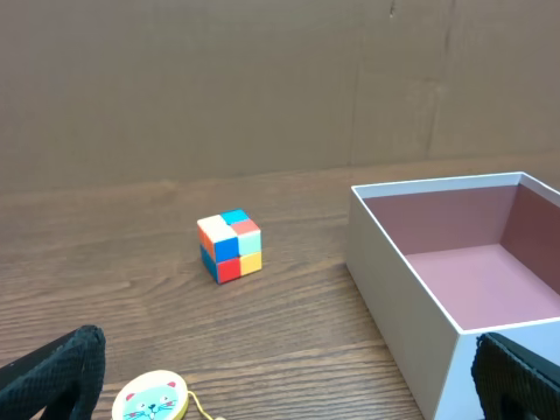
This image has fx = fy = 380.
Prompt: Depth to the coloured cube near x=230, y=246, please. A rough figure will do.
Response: 37cm

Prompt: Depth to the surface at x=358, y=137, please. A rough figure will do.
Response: 62cm

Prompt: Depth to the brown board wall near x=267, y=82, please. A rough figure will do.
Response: 56cm

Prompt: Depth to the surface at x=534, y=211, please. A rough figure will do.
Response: 37cm

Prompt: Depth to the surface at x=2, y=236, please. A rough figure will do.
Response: 47cm

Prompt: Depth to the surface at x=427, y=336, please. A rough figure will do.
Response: 24cm

